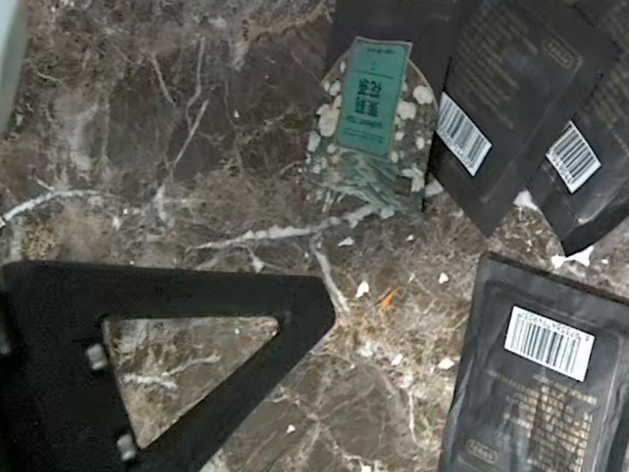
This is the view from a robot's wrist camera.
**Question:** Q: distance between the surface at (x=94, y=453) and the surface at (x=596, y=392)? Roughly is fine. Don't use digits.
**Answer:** One hundred fifty-eight millimetres

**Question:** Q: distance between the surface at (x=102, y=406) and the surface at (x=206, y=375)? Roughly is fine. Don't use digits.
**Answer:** Two hundred seventeen millimetres

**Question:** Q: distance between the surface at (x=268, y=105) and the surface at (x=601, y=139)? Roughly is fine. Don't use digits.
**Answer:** One hundred eighty-seven millimetres

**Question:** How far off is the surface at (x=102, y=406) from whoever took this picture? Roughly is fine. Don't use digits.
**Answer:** One hundred seventy millimetres

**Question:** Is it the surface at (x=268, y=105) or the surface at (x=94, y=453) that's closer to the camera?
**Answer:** The surface at (x=94, y=453)

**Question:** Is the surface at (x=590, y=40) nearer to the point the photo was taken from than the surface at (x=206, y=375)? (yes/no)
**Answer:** Yes

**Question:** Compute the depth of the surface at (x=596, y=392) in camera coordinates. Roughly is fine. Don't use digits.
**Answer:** Two hundred twenty-four millimetres

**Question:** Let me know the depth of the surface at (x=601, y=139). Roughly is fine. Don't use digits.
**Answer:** Two hundred twenty millimetres

